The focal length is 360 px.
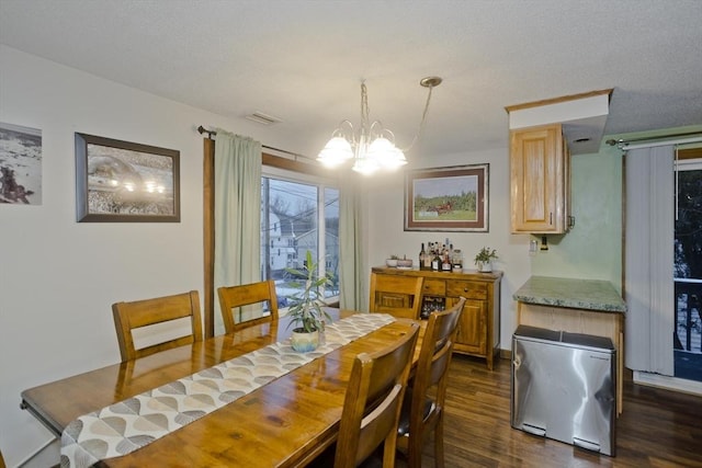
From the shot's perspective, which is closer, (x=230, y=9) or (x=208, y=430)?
(x=208, y=430)

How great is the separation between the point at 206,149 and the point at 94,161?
812 mm

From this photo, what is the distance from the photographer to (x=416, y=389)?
1.57 m

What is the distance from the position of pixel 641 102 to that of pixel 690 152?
1.06 m

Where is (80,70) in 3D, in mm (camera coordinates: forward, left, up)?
(2150, 1628, 984)

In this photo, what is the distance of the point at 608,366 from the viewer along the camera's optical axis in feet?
7.50

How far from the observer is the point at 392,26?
1665 mm

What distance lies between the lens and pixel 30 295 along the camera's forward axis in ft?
6.41

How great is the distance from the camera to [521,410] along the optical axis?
2.56 metres

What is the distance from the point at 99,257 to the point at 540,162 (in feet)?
10.2

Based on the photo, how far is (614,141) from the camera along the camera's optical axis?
3.42 metres

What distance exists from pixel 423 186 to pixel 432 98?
6.95ft

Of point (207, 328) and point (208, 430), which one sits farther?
point (207, 328)

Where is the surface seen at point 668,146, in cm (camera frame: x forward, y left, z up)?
(316, -281, 78)

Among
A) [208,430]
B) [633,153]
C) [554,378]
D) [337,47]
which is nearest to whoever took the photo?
[208,430]

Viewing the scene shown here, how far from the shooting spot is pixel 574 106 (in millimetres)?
2498

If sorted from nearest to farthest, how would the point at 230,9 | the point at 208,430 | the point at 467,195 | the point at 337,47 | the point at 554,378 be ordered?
1. the point at 208,430
2. the point at 230,9
3. the point at 337,47
4. the point at 554,378
5. the point at 467,195

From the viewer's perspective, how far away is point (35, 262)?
1.98 metres

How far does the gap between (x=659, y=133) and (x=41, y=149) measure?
476 cm

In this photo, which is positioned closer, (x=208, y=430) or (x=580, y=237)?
(x=208, y=430)

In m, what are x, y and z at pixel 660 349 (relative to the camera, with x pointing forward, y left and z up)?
(3.19, -2.77, -1.03)

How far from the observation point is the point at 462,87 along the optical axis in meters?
2.35

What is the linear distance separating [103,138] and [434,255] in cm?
345
